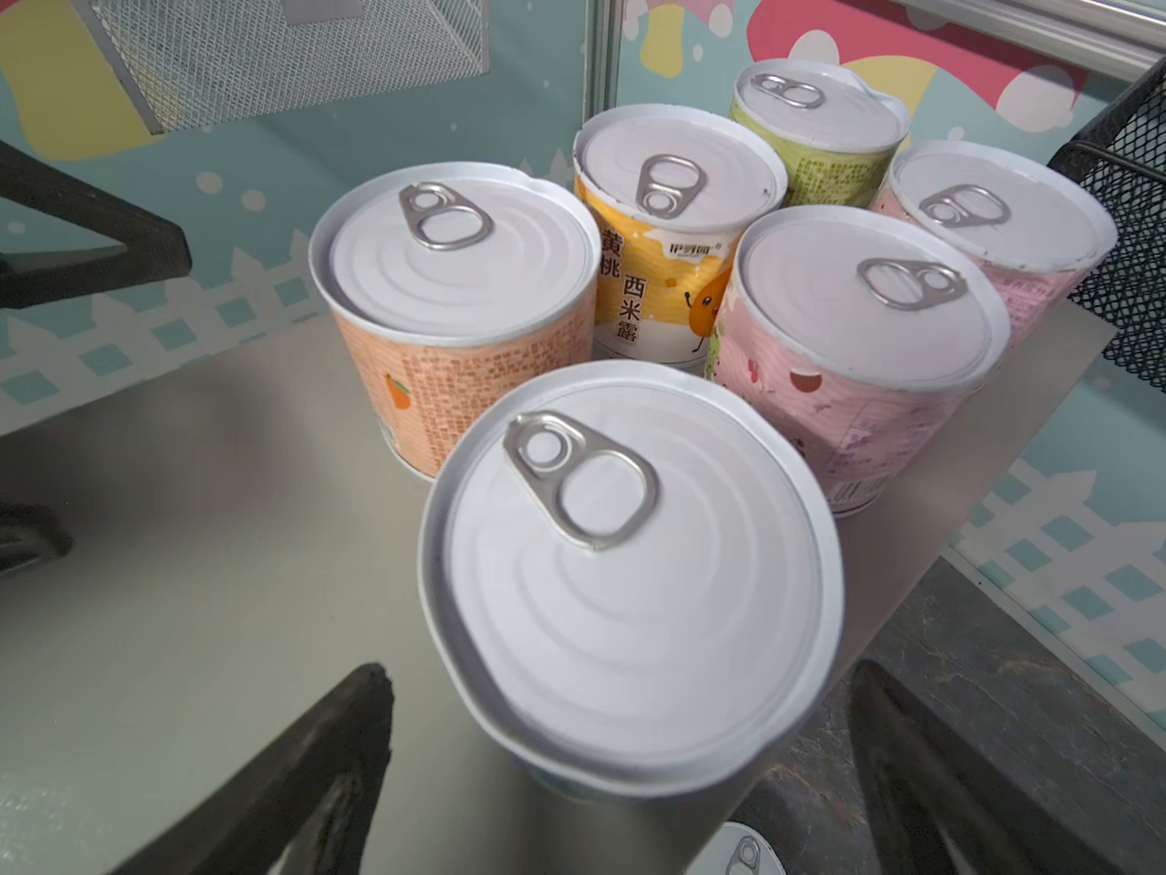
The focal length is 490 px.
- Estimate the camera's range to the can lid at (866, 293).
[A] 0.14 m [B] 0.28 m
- [A]
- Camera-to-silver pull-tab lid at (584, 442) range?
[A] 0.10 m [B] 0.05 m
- [A]
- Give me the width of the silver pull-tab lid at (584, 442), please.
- 0.02 m
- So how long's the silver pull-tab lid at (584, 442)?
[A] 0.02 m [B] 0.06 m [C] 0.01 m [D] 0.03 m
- [D]
